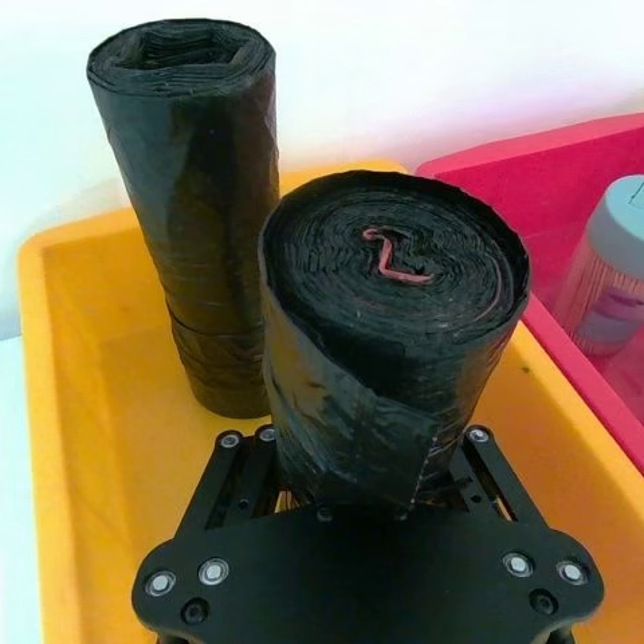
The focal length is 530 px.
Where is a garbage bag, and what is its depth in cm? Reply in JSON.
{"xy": [396, 275], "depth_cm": 9.3}
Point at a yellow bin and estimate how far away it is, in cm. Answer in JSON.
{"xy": [122, 435], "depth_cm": 24.0}
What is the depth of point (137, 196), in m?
0.15
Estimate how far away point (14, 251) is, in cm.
25.0
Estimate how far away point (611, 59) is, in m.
0.31
